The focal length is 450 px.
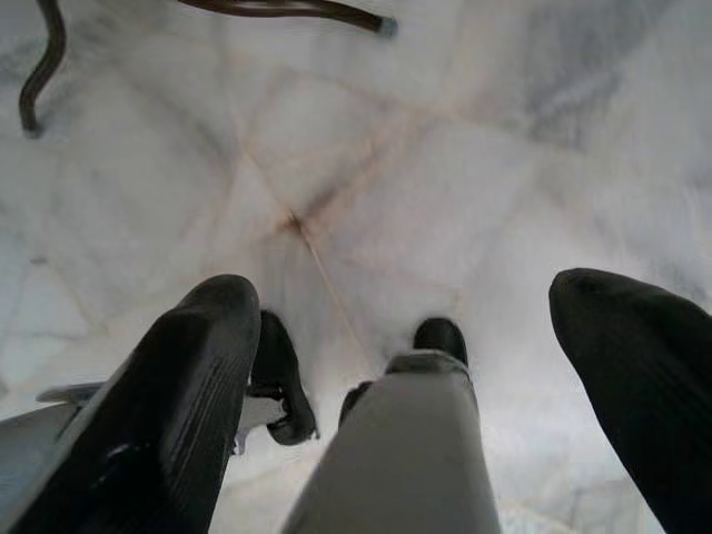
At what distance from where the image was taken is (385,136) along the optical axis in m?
0.640

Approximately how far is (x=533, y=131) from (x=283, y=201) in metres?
0.365

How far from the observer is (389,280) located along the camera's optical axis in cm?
63.2

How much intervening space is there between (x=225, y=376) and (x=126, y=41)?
94.9cm

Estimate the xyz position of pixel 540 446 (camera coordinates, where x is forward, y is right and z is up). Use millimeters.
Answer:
(592, 244, -240)

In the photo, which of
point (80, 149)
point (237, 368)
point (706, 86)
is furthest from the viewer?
point (80, 149)

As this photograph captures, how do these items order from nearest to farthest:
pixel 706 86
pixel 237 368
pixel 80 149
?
pixel 237 368
pixel 706 86
pixel 80 149

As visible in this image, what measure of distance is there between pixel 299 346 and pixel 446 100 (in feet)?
1.337

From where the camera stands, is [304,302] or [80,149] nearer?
[304,302]

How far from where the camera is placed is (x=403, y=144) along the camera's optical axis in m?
0.635

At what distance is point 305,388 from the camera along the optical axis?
65.0cm

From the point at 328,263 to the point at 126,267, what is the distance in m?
0.340

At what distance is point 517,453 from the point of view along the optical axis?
23.50 inches

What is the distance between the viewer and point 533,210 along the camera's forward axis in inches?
23.70

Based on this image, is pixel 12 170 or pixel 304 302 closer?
pixel 304 302

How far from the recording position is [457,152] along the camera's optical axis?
621mm

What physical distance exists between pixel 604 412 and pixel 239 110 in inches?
27.61

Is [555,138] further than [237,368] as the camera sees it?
Yes

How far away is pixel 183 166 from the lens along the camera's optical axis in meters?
0.714

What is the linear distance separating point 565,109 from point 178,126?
23.14 inches

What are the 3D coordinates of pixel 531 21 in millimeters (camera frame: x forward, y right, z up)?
(611, 241, 336)

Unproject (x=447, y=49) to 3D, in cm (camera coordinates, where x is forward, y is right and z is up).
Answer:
(62.8, 12.9, 30.5)

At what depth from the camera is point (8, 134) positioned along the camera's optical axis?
0.851 meters
